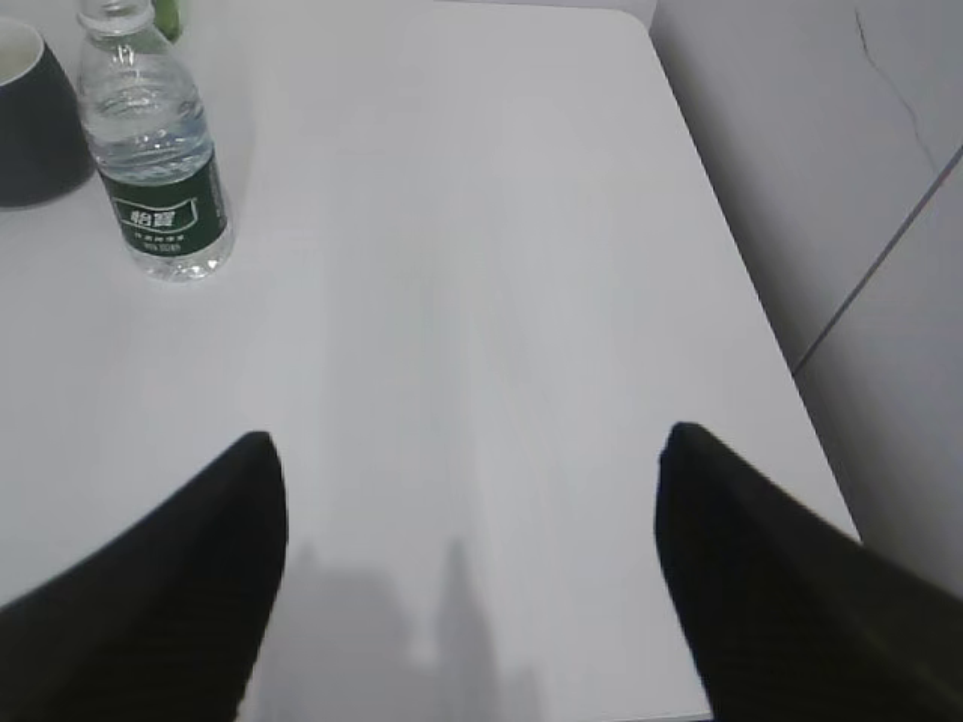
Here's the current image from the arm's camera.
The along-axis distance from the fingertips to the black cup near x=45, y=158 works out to 0.326 m.
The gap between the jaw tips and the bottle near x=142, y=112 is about 0.292 m.
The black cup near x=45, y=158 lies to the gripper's left.
